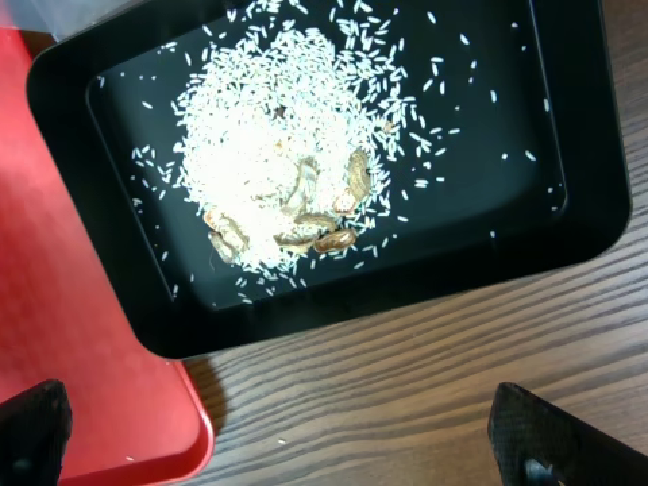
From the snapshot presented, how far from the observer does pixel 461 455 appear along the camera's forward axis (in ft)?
1.019

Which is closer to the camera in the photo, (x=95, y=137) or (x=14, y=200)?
(x=95, y=137)

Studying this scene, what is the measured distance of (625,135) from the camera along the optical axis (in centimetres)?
24.3

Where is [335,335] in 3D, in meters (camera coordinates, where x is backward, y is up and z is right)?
(-0.292, -0.061, 0.007)

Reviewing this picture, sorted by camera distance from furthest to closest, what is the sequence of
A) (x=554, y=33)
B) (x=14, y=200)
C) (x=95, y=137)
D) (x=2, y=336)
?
(x=2, y=336), (x=14, y=200), (x=95, y=137), (x=554, y=33)

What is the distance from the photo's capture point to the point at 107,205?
0.254 metres

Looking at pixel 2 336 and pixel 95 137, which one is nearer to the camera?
pixel 95 137

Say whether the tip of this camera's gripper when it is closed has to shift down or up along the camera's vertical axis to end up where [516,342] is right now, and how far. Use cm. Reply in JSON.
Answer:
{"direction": "down", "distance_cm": 2.7}

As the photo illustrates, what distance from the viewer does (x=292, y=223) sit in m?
0.262

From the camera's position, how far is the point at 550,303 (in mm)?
274

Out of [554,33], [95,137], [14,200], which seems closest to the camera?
[554,33]

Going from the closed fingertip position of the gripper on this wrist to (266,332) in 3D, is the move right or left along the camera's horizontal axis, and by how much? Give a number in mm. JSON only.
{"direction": "left", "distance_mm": 25}

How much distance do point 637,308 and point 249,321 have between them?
229 millimetres

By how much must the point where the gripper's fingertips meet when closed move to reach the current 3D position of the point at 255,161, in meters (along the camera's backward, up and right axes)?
(-0.158, 0.082, -0.030)

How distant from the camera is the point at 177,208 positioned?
269 millimetres

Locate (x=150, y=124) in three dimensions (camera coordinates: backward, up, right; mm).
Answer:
(-255, 72, -105)

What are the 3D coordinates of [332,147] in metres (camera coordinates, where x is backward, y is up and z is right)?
(-0.250, 0.054, 0.004)

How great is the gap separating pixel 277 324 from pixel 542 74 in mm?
197

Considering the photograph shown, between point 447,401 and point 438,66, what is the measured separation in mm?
209

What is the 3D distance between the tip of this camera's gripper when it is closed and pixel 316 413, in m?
0.233

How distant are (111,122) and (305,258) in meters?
0.146

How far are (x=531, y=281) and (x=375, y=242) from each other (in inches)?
3.70

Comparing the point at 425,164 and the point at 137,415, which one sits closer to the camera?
the point at 425,164

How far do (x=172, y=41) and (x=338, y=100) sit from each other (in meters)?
0.101

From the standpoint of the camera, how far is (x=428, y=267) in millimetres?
266

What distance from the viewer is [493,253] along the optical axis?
0.260 m

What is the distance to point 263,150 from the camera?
9.88 inches
